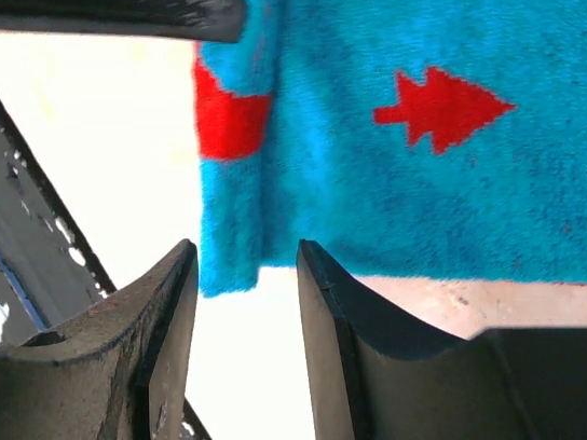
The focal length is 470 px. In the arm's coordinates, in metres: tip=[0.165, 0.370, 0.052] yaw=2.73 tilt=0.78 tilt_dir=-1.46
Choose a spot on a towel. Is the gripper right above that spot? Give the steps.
Towel: pixel (458, 110)
Going straight down, the gripper lands at: (267, 236)
Gap right in the picture ≈ 0.057 m
Gap up in the picture ≈ 0.045 m
Picture right, in the arm's axes = (cos(yaw), sin(yaw)) = (cos(2.73), sin(2.73)) = (-0.916, 0.400)
Picture up, in the arm's axes = (-sin(yaw), cos(yaw)) = (-0.400, -0.916)
Move = gap right · picture right + gap up · picture up = 0.057 · (-0.916, 0.400) + 0.045 · (-0.400, -0.916) = (-0.070, -0.018) m
New position = tip + move = (0.165, 0.370) + (-0.070, -0.018) = (0.095, 0.352) m
Distance to move = √((-0.070)² + (-0.018)²) = 0.072 m
Lined up (within 0.02 m)? 0.072 ≥ 0.02, so no
